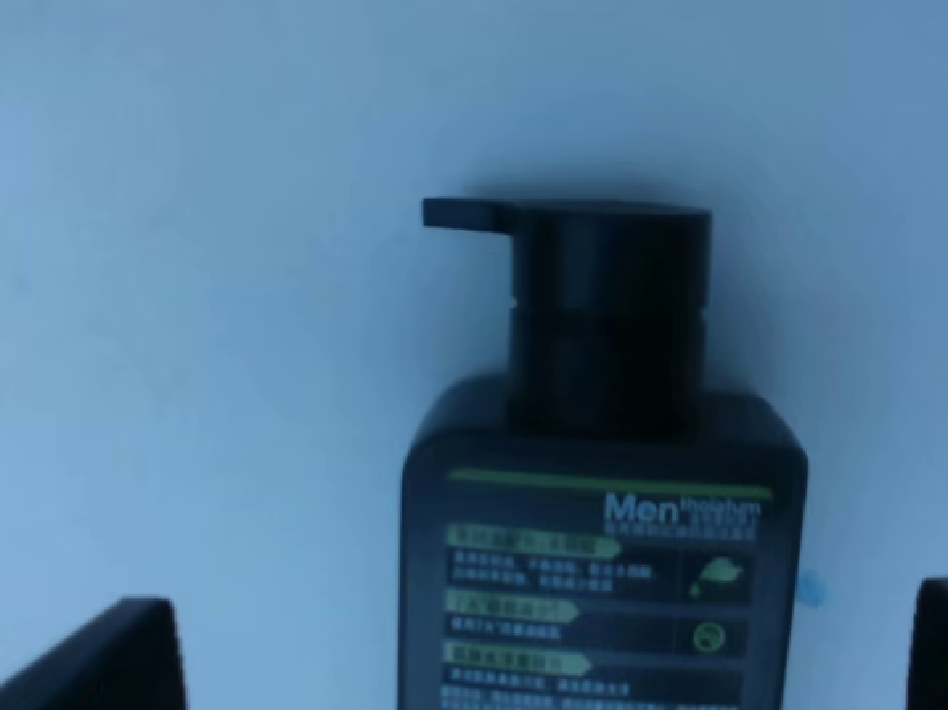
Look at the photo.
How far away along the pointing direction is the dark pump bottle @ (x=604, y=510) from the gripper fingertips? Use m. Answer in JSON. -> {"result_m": 0.032}
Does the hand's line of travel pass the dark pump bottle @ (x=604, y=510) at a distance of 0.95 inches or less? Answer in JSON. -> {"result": true}
